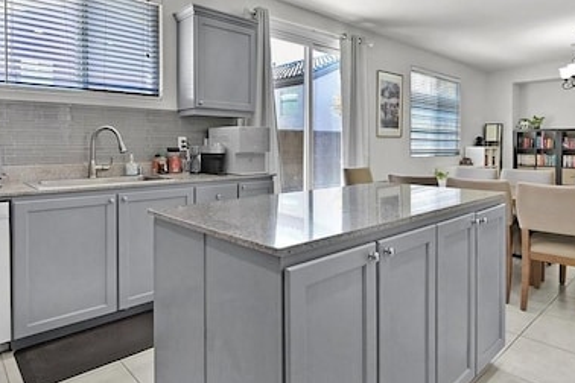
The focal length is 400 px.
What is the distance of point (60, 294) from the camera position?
8.06 feet

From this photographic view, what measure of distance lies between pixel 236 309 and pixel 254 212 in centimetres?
44

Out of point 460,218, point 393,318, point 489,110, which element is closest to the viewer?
point 393,318

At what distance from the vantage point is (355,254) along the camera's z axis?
1.23 metres

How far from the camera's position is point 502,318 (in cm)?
216

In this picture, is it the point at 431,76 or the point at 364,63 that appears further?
the point at 431,76

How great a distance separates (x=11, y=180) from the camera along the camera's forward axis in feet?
8.88

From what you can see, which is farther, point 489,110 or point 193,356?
point 489,110

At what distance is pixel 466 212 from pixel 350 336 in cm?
88

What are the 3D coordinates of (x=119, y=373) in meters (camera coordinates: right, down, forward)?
(-0.85, 0.91, 2.20)

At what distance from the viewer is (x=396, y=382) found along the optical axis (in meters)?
1.44

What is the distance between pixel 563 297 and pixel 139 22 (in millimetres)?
3903

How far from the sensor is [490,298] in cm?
200

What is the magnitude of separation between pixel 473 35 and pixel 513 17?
0.80 meters

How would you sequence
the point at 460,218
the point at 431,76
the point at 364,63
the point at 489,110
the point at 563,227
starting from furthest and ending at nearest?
the point at 489,110 > the point at 431,76 > the point at 364,63 > the point at 563,227 > the point at 460,218

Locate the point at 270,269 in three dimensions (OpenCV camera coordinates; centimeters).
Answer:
(-4, 20, 109)

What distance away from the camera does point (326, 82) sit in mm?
4709

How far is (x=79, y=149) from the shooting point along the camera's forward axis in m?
3.00

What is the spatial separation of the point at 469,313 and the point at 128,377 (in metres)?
1.68

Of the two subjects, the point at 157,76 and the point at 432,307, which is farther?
the point at 157,76

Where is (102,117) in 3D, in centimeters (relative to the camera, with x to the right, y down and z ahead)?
(-140, -57, 308)

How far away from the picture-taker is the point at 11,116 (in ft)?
8.86

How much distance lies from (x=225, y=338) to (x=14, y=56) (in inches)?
98.8
